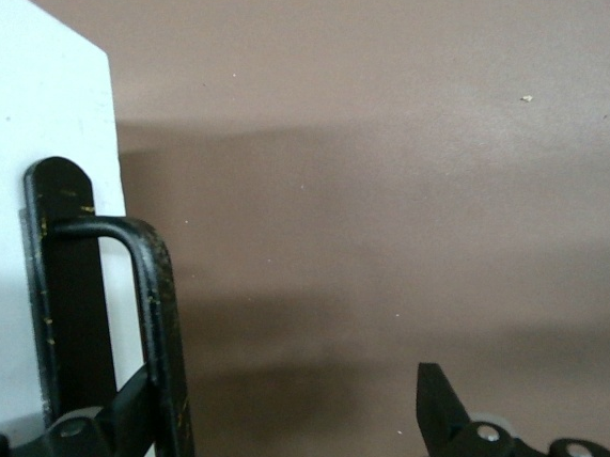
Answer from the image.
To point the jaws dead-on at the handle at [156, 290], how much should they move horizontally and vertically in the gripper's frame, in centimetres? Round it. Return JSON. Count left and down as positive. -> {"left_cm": 4, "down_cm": -5}
